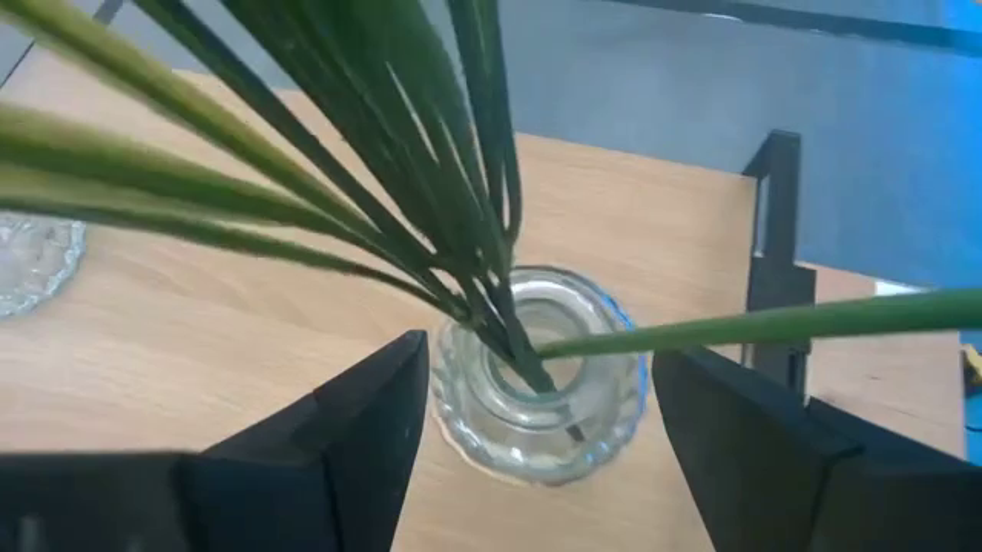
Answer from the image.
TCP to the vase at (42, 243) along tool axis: 12 centimetres
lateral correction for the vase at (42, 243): left
